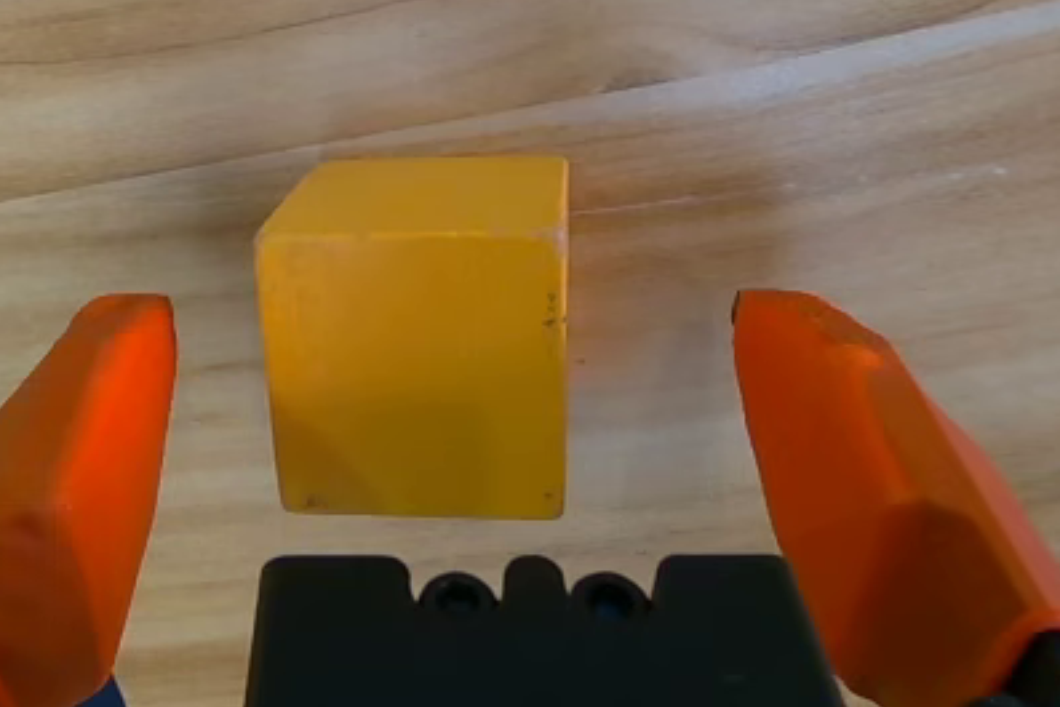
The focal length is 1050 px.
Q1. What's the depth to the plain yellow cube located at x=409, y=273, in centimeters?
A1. 12.2

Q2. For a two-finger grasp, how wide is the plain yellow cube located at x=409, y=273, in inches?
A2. 1.4

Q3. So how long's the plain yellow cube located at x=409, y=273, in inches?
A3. 2.0

